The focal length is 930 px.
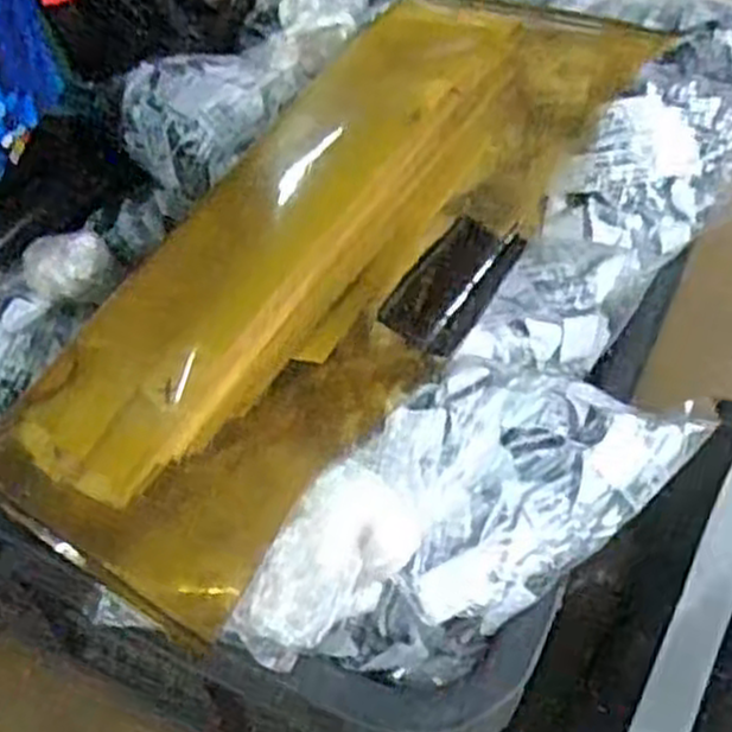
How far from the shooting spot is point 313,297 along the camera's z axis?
0.40m

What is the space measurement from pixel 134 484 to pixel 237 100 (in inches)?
8.52

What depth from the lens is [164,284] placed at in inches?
15.71

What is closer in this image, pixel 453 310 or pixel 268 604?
pixel 268 604

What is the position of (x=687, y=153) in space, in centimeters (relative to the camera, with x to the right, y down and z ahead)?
(16.4, -10.9, 48.3)

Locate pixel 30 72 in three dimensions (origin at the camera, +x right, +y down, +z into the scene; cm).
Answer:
(-16.5, -14.4, 45.4)

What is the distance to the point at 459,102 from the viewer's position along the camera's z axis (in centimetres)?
43.5

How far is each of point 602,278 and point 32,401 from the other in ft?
0.86

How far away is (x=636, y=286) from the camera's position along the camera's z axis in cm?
44.4

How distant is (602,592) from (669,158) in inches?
9.21

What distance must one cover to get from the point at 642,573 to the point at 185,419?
286mm

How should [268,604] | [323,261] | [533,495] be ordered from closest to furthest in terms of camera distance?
[268,604] < [533,495] < [323,261]

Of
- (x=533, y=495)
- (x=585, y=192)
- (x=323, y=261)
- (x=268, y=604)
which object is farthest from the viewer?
(x=585, y=192)

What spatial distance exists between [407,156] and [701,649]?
11.62 inches

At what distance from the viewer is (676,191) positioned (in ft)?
1.60

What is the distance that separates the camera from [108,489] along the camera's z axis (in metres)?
0.36

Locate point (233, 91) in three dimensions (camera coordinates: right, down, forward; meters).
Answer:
(-0.068, -0.141, 0.479)

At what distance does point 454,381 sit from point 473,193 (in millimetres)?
141

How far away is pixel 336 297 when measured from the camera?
0.41 meters

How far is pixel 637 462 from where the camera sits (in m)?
0.36

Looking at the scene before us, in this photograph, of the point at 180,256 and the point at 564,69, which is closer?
the point at 180,256

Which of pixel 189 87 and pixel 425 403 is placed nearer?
pixel 425 403

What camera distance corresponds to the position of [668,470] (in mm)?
368
